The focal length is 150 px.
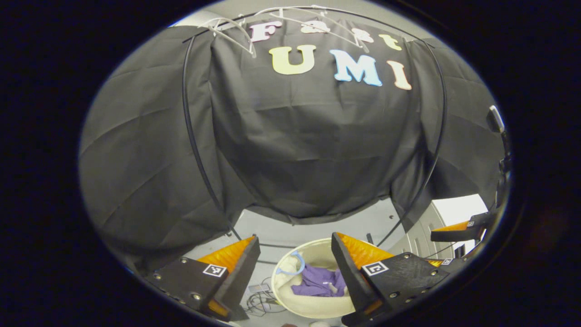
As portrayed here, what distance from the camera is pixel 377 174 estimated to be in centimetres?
89.3

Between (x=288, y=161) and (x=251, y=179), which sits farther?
(x=251, y=179)

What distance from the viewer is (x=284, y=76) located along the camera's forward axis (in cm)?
71.3

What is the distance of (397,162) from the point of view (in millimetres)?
855

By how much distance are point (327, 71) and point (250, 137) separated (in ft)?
2.145

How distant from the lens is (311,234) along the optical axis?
0.925m

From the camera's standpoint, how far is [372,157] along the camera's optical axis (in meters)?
0.822

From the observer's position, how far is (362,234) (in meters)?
0.835

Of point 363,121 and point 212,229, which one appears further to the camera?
point 212,229

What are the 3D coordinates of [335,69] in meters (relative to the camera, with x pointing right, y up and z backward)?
(0.263, 0.643, -0.651)

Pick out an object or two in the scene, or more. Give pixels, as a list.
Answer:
- hamper (313, 309)
- garment (318, 285)

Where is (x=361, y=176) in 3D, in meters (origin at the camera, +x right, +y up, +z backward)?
(0.484, -0.083, -0.900)

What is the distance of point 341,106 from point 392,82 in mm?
458

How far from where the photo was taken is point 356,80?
66.2cm

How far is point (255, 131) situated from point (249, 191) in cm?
57.9

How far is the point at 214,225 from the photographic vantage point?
95.5 centimetres

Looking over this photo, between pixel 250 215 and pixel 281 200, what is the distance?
1.148 feet
